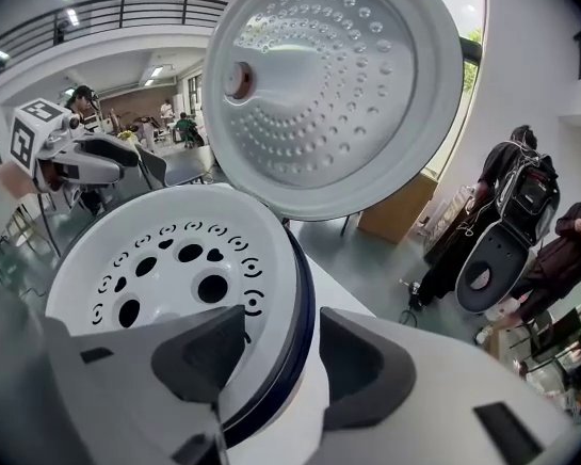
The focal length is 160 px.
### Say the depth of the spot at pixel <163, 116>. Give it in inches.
155.3

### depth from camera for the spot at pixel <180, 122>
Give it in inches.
129.1

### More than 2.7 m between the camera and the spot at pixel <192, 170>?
nope

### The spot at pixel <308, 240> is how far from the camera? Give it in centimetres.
153.8

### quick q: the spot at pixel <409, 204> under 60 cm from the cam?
nope

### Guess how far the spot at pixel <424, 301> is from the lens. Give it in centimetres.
106.2

